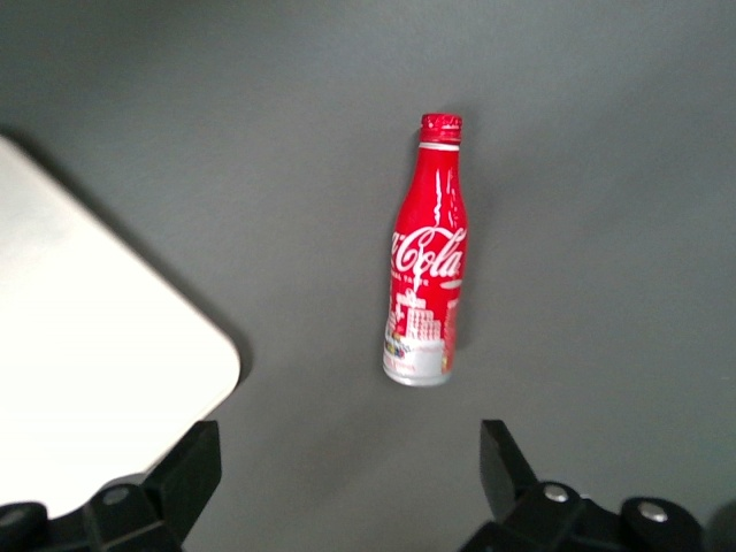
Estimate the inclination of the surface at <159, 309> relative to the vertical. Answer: 90 deg
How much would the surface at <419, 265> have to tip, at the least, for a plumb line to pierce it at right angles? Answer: 18 deg
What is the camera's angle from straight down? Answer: 15 deg
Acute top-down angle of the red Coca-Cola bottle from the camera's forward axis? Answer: 3 deg
